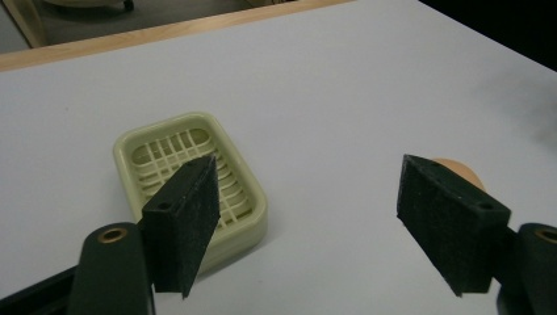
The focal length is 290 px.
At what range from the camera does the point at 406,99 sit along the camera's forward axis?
0.34 meters

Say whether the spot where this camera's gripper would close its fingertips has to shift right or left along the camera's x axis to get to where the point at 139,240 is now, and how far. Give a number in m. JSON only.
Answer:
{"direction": "left", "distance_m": 0.041}

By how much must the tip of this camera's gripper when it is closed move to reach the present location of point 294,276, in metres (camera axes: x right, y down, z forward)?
(0.002, 0.077, 0.088)

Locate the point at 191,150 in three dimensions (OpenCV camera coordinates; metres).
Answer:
(-0.075, -0.006, 0.244)

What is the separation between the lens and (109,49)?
1.173 feet

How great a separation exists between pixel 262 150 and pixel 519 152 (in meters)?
0.28

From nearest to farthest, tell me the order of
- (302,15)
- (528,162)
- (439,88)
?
(528,162)
(439,88)
(302,15)

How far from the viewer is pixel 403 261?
216 mm

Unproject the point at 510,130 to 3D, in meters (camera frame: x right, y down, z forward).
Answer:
(0.266, -0.031, 0.325)

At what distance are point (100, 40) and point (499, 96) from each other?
524mm

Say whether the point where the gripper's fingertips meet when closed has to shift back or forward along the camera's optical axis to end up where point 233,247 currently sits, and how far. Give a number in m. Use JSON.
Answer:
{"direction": "forward", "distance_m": 0.076}

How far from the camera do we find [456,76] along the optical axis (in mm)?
384

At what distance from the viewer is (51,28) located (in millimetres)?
1444

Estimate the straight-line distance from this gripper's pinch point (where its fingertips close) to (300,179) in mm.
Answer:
143

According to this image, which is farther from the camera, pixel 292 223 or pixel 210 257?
pixel 292 223

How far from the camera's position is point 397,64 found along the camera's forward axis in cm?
38.9

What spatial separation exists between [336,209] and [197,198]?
17.7cm

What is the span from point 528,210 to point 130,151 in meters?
0.35

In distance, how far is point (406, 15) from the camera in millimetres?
494

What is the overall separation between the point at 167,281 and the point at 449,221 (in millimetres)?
74

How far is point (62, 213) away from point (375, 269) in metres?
0.24

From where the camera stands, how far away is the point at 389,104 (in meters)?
0.33

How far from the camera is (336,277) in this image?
204mm

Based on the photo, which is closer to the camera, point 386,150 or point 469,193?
point 469,193

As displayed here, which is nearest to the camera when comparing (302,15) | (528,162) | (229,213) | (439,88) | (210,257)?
(210,257)

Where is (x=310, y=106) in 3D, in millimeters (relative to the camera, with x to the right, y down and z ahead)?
(36, -57, 318)

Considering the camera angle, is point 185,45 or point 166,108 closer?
point 166,108
